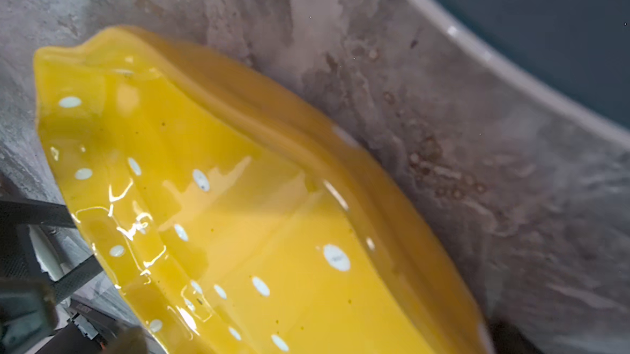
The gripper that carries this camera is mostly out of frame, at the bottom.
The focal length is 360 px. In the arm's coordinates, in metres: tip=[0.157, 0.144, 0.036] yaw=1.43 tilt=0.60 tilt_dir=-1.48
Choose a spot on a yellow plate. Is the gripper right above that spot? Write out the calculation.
Yellow plate: pixel (265, 247)
Going straight down, the gripper lands at: (361, 266)
Error right in the image ≈ -0.027 m
Error up in the image ≈ 0.004 m
Image right, in the arm's axes = (cos(yaw), sin(yaw)) = (cos(1.43), sin(1.43)) = (0.140, 0.990)
Image up, in the arm's axes = (-sin(yaw), cos(yaw)) = (-0.990, 0.140)
Move = error right × image right + error up × image up = -0.027 × (0.140, 0.990) + 0.004 × (-0.990, 0.140) = (-0.008, -0.026) m
Goal = tip + move = (0.157, 0.144) + (-0.008, -0.026) = (0.149, 0.118) m
Distance to move = √((-0.008)² + (-0.026)²) = 0.027 m
Lined up (within 0.02 m)? 0.027 ≥ 0.02, so no
